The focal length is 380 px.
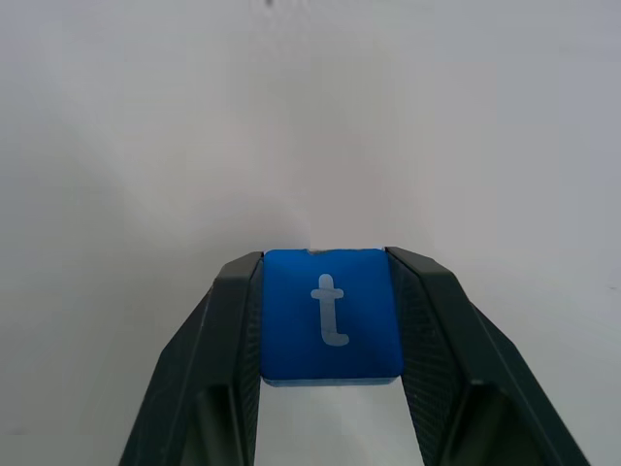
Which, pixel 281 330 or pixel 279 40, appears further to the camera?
pixel 279 40

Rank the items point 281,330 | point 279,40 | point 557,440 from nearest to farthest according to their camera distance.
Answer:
point 557,440 → point 281,330 → point 279,40

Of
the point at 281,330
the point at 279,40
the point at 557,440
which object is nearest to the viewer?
the point at 557,440

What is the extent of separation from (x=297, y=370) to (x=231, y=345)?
26mm

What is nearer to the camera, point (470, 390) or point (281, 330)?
point (470, 390)

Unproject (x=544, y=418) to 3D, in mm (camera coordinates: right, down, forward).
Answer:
(36, 28, 57)

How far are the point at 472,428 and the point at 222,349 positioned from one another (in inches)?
1.66

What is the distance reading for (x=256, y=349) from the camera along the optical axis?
7.8 centimetres

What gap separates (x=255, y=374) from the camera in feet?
0.245

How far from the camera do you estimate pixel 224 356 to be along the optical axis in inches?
2.39

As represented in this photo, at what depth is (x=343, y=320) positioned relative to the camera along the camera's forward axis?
89 millimetres

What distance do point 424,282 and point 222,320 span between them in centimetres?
3.9

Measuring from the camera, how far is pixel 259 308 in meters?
0.086

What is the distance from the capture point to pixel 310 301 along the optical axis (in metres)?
0.092

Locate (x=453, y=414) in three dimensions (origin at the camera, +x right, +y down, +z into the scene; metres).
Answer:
(0.024, 0.029, 0.061)

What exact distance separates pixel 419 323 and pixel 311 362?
2.5cm

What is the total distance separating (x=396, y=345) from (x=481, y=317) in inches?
0.92

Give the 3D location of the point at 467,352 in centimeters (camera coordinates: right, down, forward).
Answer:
(2.6, 1.9, 6.1)

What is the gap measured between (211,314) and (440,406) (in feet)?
0.139

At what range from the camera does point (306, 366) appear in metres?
0.083

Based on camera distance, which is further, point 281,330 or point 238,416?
point 281,330

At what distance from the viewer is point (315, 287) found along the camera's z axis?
0.094 m

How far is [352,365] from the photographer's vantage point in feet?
0.269
